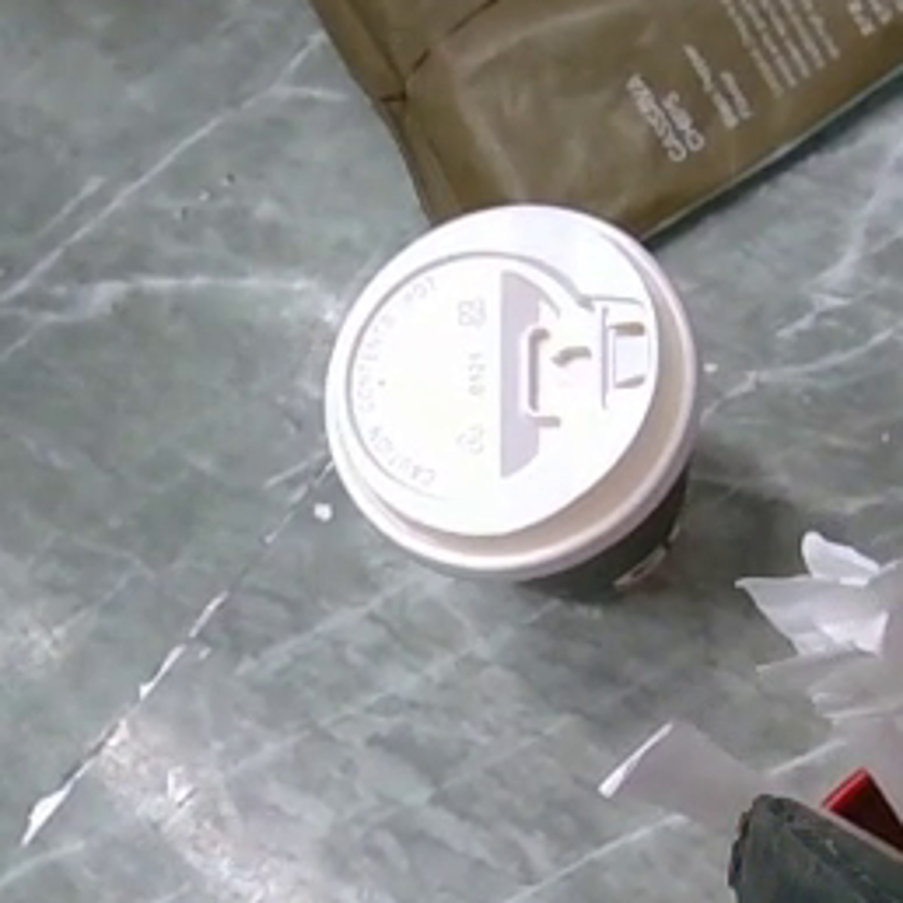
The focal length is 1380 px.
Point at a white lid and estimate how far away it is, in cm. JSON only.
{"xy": [516, 365], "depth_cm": 31.7}
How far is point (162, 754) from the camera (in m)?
0.459
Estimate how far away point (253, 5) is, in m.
0.491
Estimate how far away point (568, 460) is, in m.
0.305
